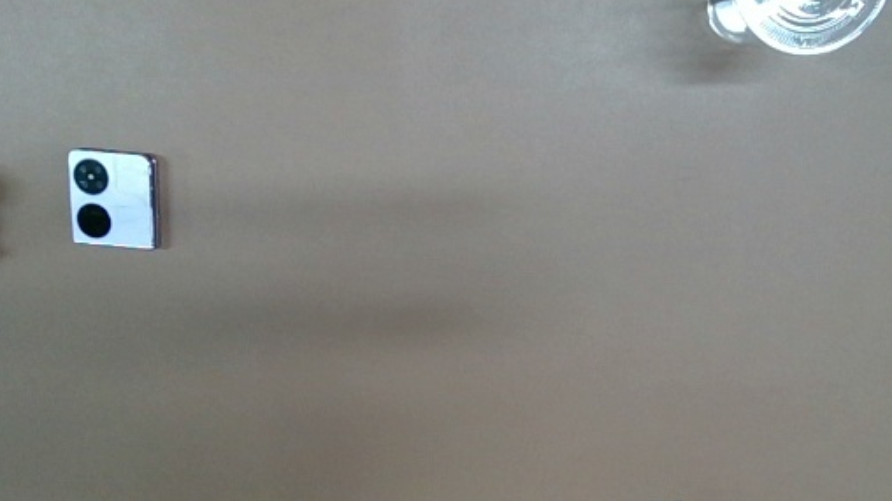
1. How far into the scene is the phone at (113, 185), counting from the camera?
about 59.9 cm
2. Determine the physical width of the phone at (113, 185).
about 7.9 cm
